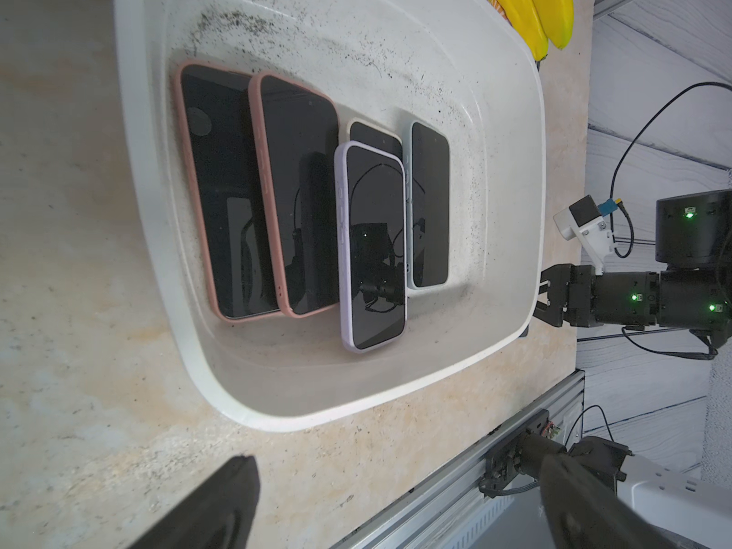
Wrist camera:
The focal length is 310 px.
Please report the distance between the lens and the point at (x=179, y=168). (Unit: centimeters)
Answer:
Approximately 18.4 cm.
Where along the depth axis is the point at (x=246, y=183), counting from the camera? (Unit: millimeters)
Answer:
198 mm, roughly.
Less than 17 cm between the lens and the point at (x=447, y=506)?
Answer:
no
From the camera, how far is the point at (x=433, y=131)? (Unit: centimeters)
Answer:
Maybe 30.5 cm.
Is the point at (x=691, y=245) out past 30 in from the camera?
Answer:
no
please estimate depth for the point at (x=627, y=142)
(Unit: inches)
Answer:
Maybe 23.2 in.
